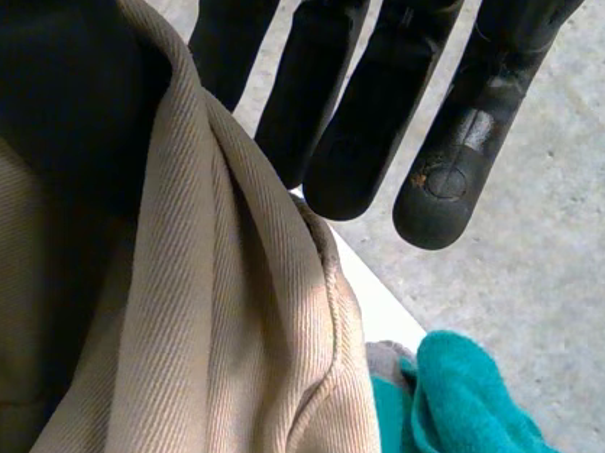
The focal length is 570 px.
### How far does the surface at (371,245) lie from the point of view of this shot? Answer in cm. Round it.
Roughly 73 centimeters.

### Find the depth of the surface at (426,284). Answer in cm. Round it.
Roughly 72 centimeters.

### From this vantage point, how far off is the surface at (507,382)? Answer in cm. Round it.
Roughly 73 centimeters.

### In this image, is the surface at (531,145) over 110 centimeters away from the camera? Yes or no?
No.

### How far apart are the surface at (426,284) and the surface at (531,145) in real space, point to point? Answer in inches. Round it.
Roughly 8 inches.

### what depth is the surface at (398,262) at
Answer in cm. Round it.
Roughly 72 centimeters.

